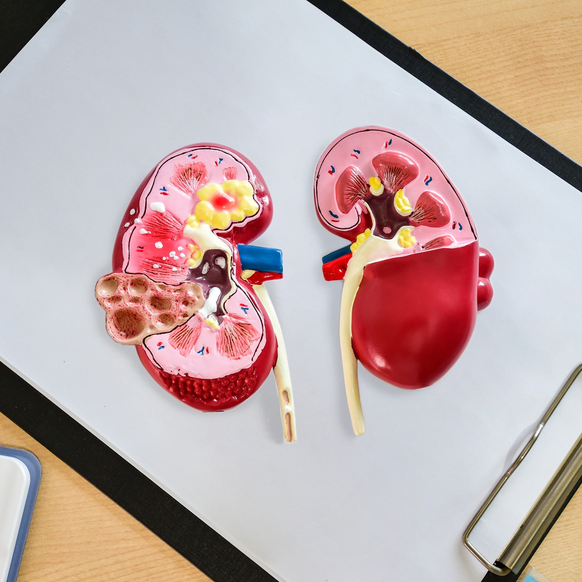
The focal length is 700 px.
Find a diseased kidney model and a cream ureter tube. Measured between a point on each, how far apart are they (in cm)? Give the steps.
Diseased kidney model: at (399, 261), depth ≈ 29.8 cm
Cream ureter tube: at (348, 298), depth ≈ 30.9 cm
Gap across the image ≈ 2.7 cm
Depth gap = 30.9 - 29.8 = 1.1 cm
Total distance = sqrt(gap across the image^2 + depth gap^2) = sqrt(2.7^2 + 1.1^2) = 2.9 cm
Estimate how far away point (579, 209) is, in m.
0.333
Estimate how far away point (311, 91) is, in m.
0.334
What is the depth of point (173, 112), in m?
0.332
